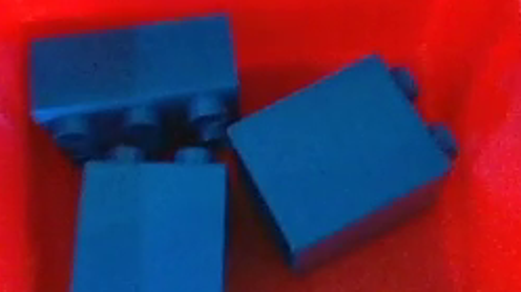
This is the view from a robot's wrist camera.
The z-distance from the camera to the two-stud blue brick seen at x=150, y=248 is 17 centimetres.
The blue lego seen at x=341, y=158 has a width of 4 centimetres.
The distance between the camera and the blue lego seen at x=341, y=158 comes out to 18 centimetres.
